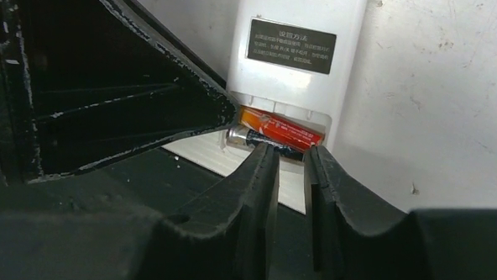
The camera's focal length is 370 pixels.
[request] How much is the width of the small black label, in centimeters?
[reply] 1.7
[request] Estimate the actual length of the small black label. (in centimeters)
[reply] 3.7
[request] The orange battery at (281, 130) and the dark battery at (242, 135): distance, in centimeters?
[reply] 2.3
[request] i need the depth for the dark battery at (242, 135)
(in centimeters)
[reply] 17.7
